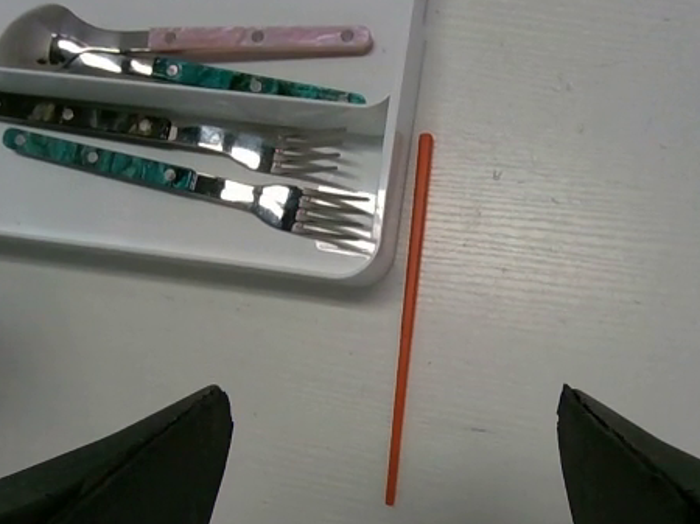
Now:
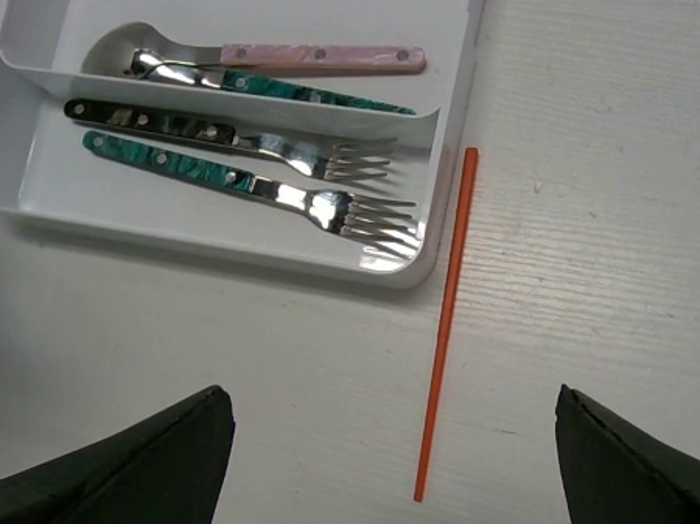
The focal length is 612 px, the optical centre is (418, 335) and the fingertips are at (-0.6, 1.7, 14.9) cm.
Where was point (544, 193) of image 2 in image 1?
[504, 180]
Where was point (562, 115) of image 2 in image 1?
[519, 95]
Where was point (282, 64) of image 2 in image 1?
[216, 49]
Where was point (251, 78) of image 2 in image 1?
[183, 65]
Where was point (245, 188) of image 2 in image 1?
[186, 186]
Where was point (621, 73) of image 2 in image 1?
[579, 48]
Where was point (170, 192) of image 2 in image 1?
[104, 192]
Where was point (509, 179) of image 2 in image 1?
[467, 166]
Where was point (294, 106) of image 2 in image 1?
[234, 97]
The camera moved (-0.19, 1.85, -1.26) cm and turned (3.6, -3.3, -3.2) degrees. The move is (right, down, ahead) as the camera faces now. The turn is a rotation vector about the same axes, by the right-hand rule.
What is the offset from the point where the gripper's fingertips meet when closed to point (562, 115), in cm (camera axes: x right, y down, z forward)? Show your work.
In image 1: (519, 95)
Lens distortion: small
With the camera's turn undone = (519, 95) rotated by (-3.6, 3.3, 3.2) degrees = (565, 143)
Shift in y = 143 - 115 = 28 px
Pixels from centre = 143 - 335 = -192 px
Depth = (focal length · move down - pixels from centre · move ahead) / shift = (612 · 1.85 - (-192) · (-1.26)) / 28 = (1132.2 - 241.92) / 28 = 890.28 / 28 = 31.8 cm
Right of the camera = (x - centre x) · depth / focal length = (562 - 418) · 31.8 / 612 = 7.5 cm
Down from the camera = (y - centre y) · depth / focal length = (115 - 335) · 31.8 / 612 = -11.4 cm
From the fingertips = (right, down, depth) - fingertips = (7.5, -11.4, 31.8) - (-0.6, 1.7, 14.9) = (8.1, -13.1, 16.9) cm
If I closed now, would that point be between the fingertips? no
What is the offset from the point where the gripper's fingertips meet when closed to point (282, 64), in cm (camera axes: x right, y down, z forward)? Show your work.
In image 1: (216, 49)
Lens distortion: small
With the camera's turn undone = (216, 49) rotated by (-3.6, 3.3, 3.2) degrees = (274, 89)
Shift in y = 89 - 64 = 25 px
Pixels from centre = 89 - 335 = -246 px
Depth = (focal length · move down - pixels from centre · move ahead) / shift = (612 · 1.85 - (-246) · (-1.26)) / 25 = (1132.2 - 309.96) / 25 = 822.24 / 25 = 32.9 cm
Right of the camera ≈ -7.4 cm
Down from the camera ≈ -14.7 cm
From the fingertips = (right, down, depth) - fingertips = (-7.4, -14.7, 32.9) - (-0.6, 1.7, 14.9) = (-6.8, -16.4, 18.0) cm
If I closed now, would that point be between the fingertips? no
